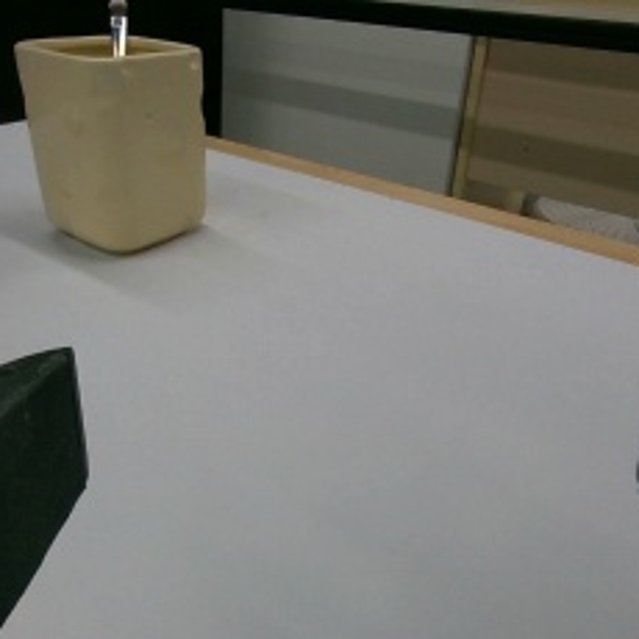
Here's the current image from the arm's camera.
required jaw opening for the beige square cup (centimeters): 10
